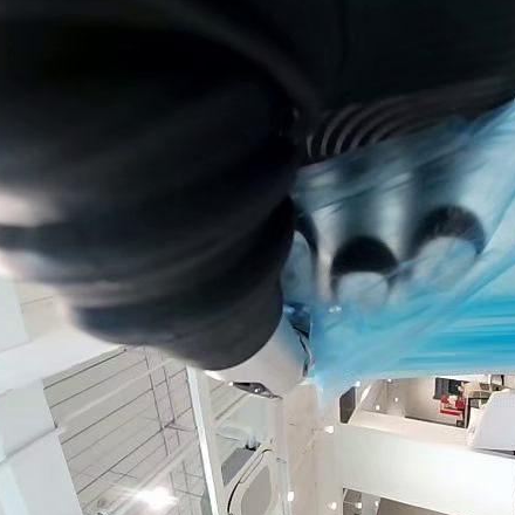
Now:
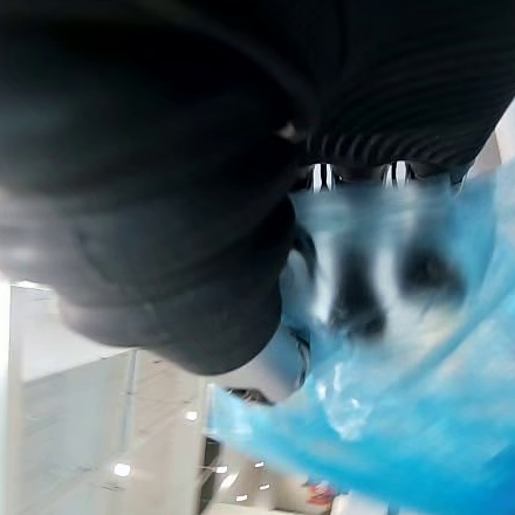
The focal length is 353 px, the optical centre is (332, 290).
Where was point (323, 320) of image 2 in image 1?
moved
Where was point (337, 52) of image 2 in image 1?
on the gripper
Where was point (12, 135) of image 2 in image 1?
on the gripper
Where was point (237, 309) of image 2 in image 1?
on the gripper
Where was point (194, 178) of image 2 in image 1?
on the gripper
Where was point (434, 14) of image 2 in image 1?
on the gripper
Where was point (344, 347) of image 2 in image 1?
moved
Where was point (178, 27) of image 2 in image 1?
on the gripper
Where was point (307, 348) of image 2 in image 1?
moved
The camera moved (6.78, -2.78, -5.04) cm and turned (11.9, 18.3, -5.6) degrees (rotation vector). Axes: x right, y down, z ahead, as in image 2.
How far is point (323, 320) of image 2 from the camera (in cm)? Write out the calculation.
Same point in image 1: it moved, so can't triangulate
Estimated depth ≈ 12.0 cm
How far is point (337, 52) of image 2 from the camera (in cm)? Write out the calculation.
Same point in image 1: it moves with the camera, so can't triangulate
Estimated depth ≈ 4.8 cm
